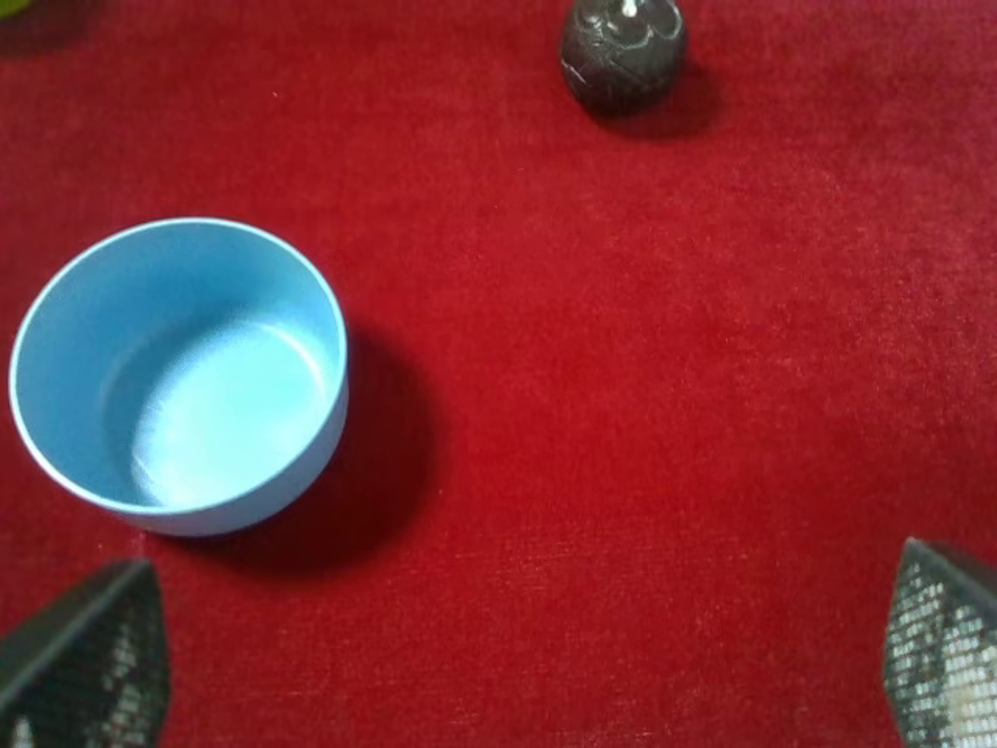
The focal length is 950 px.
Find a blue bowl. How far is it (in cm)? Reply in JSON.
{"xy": [178, 365], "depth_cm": 38.9}
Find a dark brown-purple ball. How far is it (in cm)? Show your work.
Position in the image: (620, 45)
Endpoints: (561, 57), (683, 57)
Size in pixels = 683 − 561 = 122 px
True size ≈ 5.5 cm
Depth = focal length × true size ÷ size in pixels = 950 × 5.5 ÷ 122 = 42.8 cm
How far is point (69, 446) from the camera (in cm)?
34.6
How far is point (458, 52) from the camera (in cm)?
47.6
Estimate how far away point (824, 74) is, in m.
0.48
